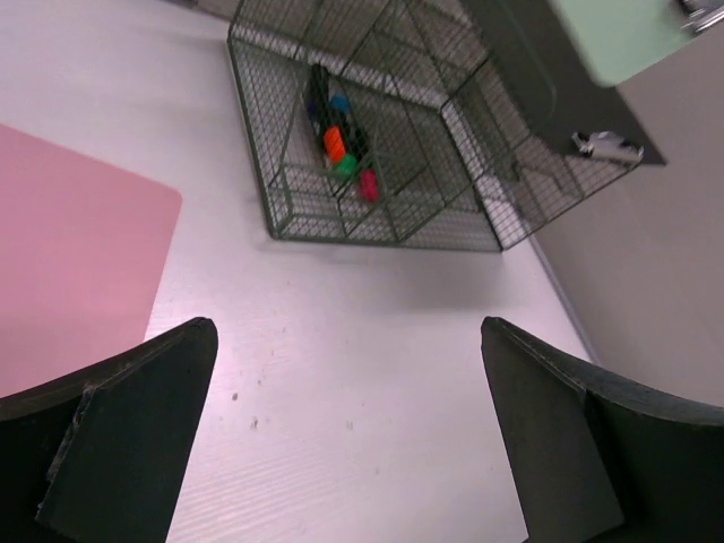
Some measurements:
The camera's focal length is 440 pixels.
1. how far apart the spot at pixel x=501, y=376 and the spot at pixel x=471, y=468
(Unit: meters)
around 0.379 metres
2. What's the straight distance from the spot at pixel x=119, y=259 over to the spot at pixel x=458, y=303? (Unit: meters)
around 0.394 metres
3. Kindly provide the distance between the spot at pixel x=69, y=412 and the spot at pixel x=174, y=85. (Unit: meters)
around 0.491 metres
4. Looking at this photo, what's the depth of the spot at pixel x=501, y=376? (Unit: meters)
around 0.129 metres
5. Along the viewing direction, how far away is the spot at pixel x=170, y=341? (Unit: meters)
around 0.118 metres
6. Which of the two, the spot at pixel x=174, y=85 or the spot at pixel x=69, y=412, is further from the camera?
the spot at pixel x=174, y=85
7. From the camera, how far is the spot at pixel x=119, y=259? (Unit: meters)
around 0.357 metres
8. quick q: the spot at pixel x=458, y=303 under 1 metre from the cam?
yep
